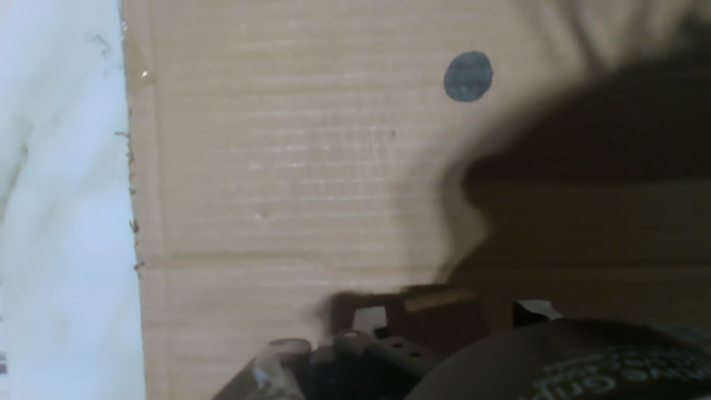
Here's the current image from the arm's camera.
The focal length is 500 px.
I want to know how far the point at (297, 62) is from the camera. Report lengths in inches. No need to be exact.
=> 9 inches.
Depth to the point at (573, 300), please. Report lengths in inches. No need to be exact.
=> 9 inches.
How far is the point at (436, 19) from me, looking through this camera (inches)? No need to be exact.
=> 9 inches.
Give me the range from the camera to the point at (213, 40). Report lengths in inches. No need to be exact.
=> 9 inches.
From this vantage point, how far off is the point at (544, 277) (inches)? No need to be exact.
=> 9 inches.
